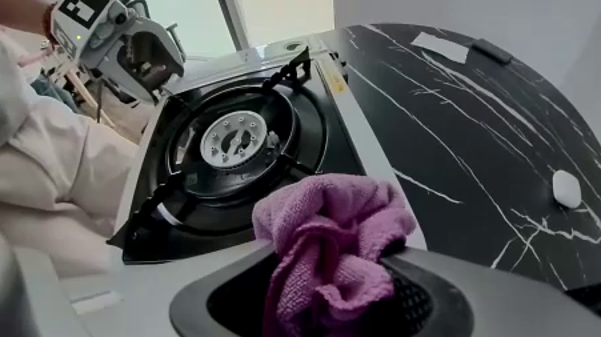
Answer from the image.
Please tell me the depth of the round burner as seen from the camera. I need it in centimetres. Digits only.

19.3

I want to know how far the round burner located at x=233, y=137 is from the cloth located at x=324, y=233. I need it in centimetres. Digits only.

14.8

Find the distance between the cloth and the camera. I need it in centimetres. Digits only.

8.4

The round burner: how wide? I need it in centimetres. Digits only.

7.0

